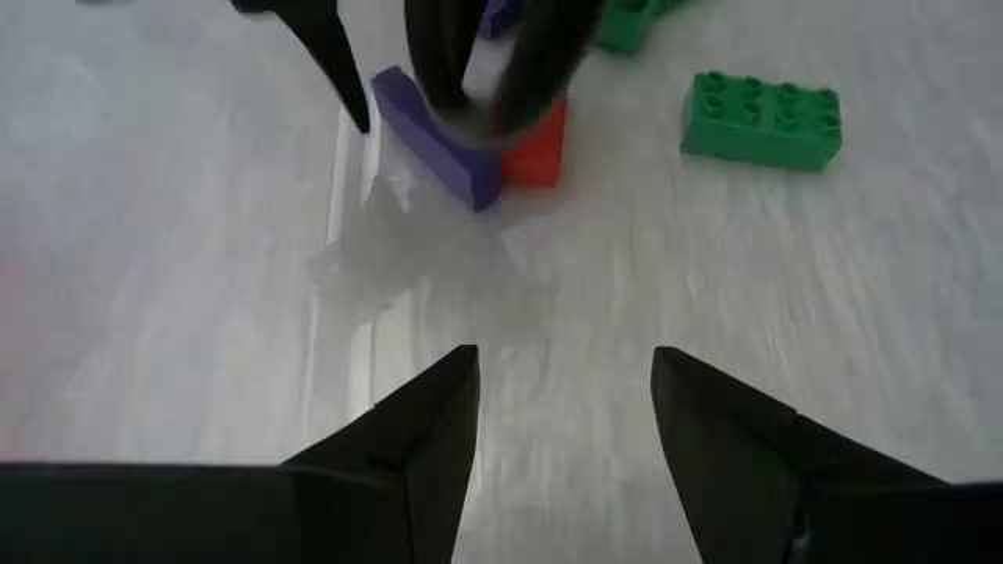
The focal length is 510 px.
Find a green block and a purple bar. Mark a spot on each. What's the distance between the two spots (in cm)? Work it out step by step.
Green block: at (764, 124), depth ≈ 21.8 cm
Purple bar: at (467, 166), depth ≈ 20.5 cm
Offset in the image plane ≈ 12.9 cm
Depth offset = 21.8 - 20.5 = 1.3 cm
Distance = √(offset in the image plane² + depth offset²) = √(12.9² + 1.3²) = 13.0 cm
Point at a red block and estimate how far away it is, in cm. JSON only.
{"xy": [530, 162], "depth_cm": 21.7}
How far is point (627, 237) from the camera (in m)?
0.217
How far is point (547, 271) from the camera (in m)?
0.210
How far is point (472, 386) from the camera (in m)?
0.094
